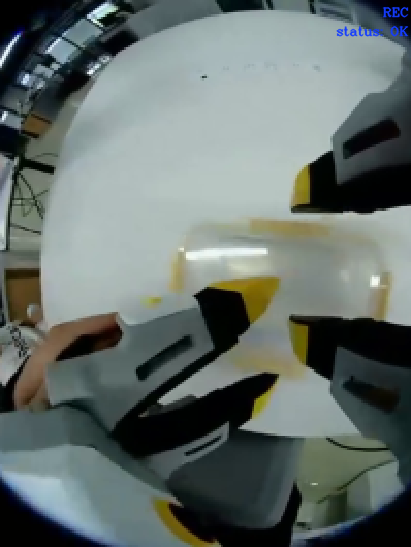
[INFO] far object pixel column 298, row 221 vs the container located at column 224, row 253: the container located at column 224, row 253
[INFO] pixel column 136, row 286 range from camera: 26.6 centimeters
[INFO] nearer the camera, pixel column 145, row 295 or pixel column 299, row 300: pixel column 299, row 300
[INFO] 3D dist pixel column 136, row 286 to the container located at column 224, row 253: 13.7 centimeters
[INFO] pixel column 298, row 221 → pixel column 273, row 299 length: 8.9 centimeters
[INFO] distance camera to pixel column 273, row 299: 19.8 centimeters
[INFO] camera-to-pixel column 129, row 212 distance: 26.5 centimeters
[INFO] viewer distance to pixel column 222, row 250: 21.7 centimeters
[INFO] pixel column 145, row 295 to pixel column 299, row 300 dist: 19.9 centimeters
